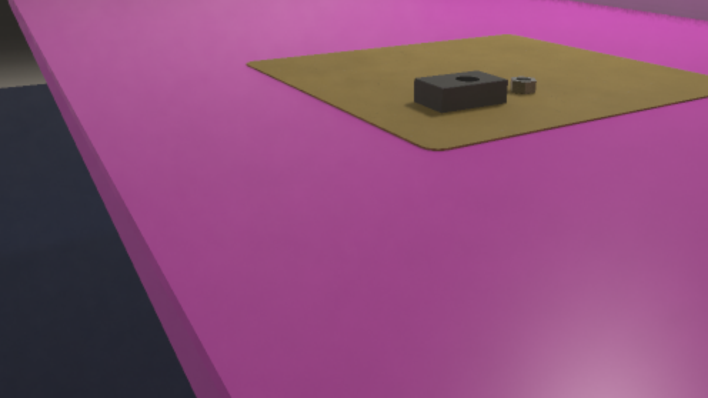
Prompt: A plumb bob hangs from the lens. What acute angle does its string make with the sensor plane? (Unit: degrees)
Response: 23 degrees

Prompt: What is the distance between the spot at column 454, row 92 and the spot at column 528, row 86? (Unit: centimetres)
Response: 8.7 cm

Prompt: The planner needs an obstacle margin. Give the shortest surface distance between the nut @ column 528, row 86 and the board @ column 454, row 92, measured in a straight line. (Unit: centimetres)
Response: 2.6 cm

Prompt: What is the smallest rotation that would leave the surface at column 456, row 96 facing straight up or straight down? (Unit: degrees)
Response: 90 degrees

